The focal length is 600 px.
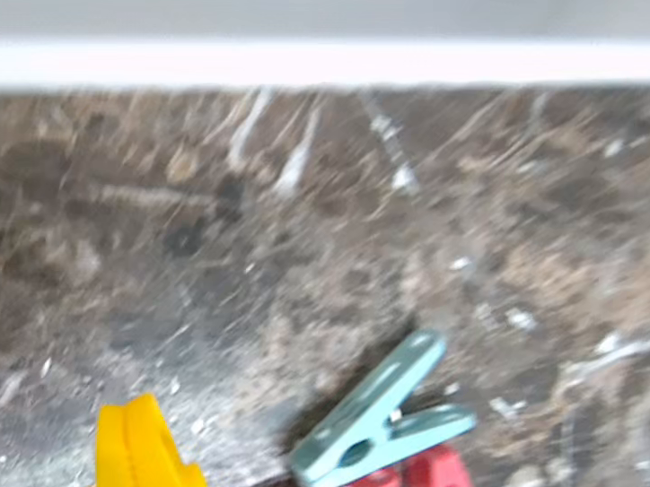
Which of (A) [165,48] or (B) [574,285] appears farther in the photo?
(B) [574,285]

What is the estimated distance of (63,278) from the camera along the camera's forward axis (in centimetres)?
14.5

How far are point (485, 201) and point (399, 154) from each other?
3.2cm

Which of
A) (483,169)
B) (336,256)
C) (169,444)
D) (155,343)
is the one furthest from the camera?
(483,169)

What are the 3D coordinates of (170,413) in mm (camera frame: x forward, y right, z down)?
(162, -42, 44)

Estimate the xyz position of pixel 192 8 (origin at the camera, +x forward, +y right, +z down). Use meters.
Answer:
(0.158, -0.034, -0.056)

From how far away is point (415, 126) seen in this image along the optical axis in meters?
0.197

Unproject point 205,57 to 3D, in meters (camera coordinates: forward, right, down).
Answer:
(0.094, -0.018, -0.026)

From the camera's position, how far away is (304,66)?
0.103m

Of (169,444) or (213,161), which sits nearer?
(169,444)

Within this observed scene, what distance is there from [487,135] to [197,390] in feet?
0.365

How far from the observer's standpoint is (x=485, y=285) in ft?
0.699

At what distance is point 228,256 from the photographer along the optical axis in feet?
0.555

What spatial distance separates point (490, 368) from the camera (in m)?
0.216

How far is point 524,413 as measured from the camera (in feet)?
0.737

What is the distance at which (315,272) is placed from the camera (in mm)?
183

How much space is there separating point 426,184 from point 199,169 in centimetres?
7.0

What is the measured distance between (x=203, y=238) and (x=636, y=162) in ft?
0.472

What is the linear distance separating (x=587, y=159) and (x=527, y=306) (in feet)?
0.149

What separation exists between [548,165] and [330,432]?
4.05 inches

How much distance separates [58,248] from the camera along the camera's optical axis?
145 mm

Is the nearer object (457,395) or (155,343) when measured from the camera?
(155,343)

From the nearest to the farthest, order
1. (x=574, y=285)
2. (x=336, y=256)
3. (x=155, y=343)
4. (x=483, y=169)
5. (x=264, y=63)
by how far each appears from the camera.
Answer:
(x=264, y=63) < (x=155, y=343) < (x=336, y=256) < (x=483, y=169) < (x=574, y=285)
